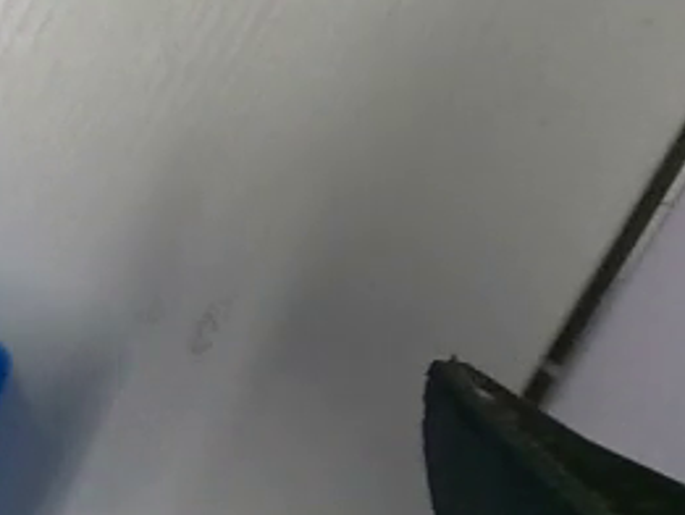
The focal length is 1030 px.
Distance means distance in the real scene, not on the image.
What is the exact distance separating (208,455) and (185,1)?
133 millimetres

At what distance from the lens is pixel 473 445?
0.128m

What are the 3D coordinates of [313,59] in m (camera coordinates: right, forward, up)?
(-0.009, 0.285, 0.054)

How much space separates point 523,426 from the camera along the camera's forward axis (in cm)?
11.7

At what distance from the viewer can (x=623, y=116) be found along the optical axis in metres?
0.307

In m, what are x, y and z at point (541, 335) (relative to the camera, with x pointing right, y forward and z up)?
(0.058, 0.319, -0.023)

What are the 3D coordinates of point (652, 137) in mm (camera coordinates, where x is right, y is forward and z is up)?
(87, 311, 34)

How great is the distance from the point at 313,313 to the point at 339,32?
8.0 cm

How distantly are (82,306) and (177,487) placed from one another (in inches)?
2.51

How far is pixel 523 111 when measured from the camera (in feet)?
0.988

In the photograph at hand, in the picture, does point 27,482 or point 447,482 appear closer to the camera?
point 447,482

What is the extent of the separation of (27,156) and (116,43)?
0.130ft

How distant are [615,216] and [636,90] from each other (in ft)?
0.119

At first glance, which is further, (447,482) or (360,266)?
(360,266)

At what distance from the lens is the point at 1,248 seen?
28.1 centimetres

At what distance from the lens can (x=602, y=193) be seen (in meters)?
0.312

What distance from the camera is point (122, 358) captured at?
296 mm

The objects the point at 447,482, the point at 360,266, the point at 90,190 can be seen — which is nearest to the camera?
the point at 447,482

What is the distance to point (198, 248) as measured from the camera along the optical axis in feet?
0.958

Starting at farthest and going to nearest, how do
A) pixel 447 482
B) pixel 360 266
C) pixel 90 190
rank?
pixel 360 266, pixel 90 190, pixel 447 482

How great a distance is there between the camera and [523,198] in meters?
0.307

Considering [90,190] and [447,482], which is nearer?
[447,482]

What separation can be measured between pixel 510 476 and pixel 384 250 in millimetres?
191
